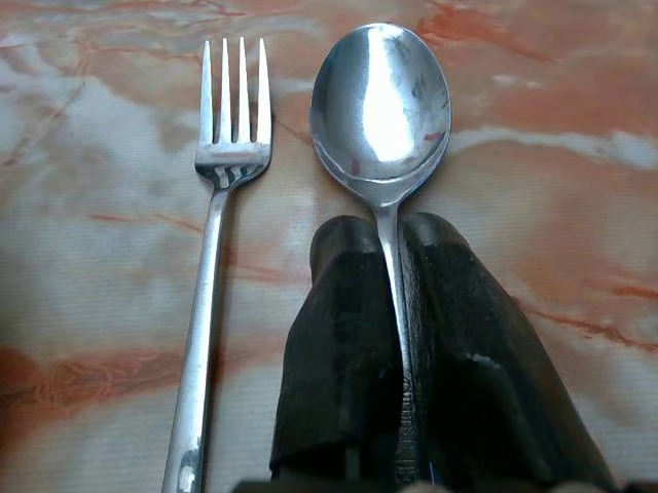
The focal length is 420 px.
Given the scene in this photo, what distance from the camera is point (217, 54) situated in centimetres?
16.0

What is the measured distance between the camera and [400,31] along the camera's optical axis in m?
0.125

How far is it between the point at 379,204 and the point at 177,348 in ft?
0.216

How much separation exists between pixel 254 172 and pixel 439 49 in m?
0.089

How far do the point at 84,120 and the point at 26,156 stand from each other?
21mm

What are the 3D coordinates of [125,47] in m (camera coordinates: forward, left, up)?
(0.165, 0.081, 0.077)

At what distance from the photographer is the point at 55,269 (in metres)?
0.109

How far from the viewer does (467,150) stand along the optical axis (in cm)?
12.7

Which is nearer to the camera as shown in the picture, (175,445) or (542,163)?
(175,445)

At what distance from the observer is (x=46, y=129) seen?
140 millimetres

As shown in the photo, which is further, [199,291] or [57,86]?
[57,86]

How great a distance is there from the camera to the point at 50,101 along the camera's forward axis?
0.487ft

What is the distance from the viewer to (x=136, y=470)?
83 mm

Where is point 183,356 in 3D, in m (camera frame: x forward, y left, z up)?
(0.094, 0.033, -0.026)

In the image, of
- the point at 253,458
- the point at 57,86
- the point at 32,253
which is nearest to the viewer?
the point at 253,458

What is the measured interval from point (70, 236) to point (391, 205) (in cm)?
9.0

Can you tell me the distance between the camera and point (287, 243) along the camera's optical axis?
11.1 cm

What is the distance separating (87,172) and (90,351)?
0.196 ft

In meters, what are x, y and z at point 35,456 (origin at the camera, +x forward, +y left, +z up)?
(0.086, 0.061, -0.044)

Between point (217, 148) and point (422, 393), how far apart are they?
0.300ft

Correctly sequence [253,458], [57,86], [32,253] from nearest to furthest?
1. [253,458]
2. [32,253]
3. [57,86]

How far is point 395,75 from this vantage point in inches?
4.90
